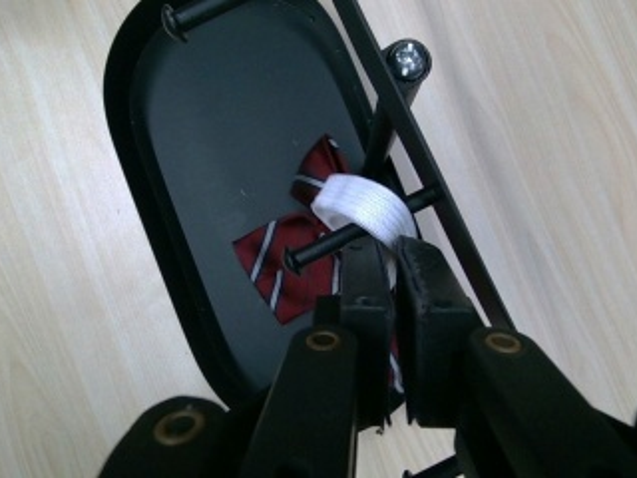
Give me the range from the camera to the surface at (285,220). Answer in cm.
28 cm, roughly.
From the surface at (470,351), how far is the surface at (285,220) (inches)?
Roughly 9 in in a straight line.
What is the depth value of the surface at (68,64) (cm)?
Around 30 cm.
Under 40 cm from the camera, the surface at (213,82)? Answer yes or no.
yes
